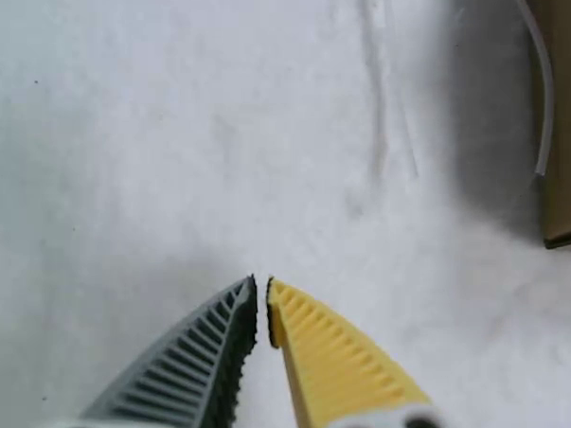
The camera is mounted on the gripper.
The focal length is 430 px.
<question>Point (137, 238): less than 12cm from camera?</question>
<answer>no</answer>
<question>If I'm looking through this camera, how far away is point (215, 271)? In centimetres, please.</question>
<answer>16.0cm</answer>
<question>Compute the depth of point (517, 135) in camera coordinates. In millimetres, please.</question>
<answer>165mm</answer>
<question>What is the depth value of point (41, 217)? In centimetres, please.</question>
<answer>16.8cm</answer>
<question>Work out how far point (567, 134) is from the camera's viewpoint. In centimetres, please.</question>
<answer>14.3cm</answer>
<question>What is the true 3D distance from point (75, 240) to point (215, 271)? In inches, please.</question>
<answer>2.2in</answer>
